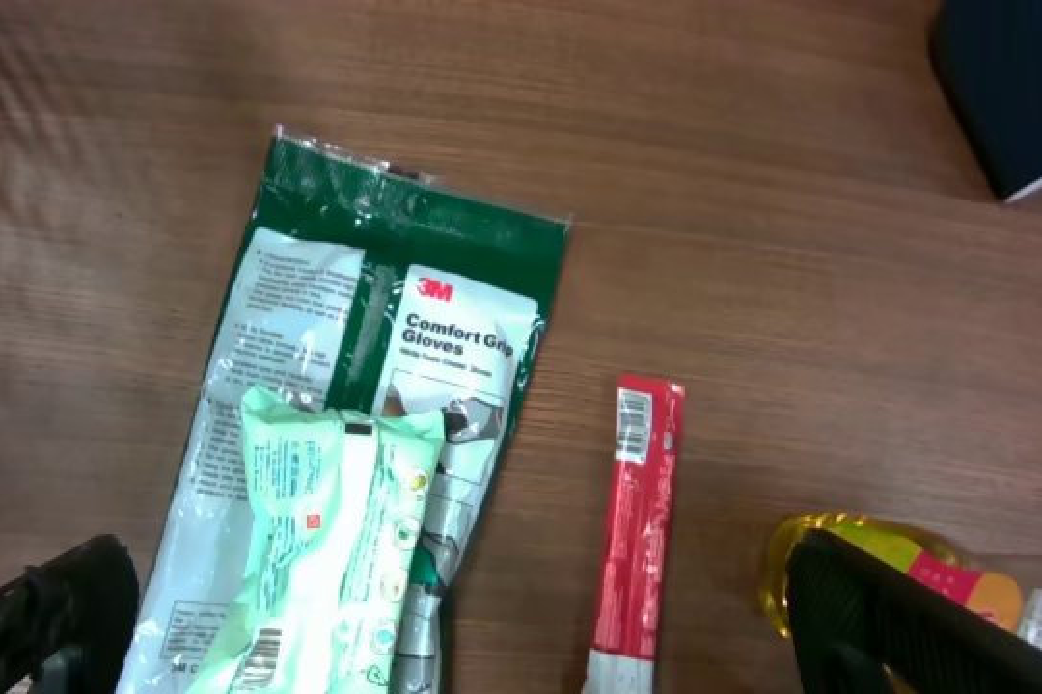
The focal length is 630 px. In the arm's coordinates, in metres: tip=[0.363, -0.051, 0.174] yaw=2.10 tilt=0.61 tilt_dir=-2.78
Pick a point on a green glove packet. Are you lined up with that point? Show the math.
Green glove packet: at (404, 347)
Going straight down, the gripper lands at: (417, 490)
Gap right in the picture ≈ -0.006 m
Gap up in the picture ≈ 0.058 m
Picture right, in the arm's axes = (cos(yaw), sin(yaw)) = (cos(2.10), sin(2.10)) = (-0.505, 0.863)
Picture up, in the arm's axes = (-sin(yaw), cos(yaw)) = (-0.863, -0.505)
Move = gap right × picture right + gap up × picture up = -0.006 × (-0.505, 0.863) + 0.058 × (-0.863, -0.505) = (-0.047, -0.034) m
New position = tip + move = (0.363, -0.051) + (-0.047, -0.034) = (0.316, -0.085) m
Length of the move = √((-0.047)² + (-0.034)²) = 0.058 m
Lined up (within 0.02 m)? 0.058 ≥ 0.02, so no
